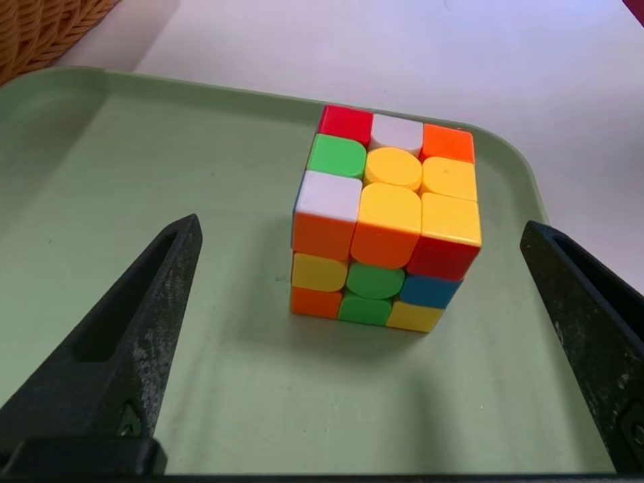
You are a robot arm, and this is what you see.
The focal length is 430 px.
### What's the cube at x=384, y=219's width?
5.5 centimetres.

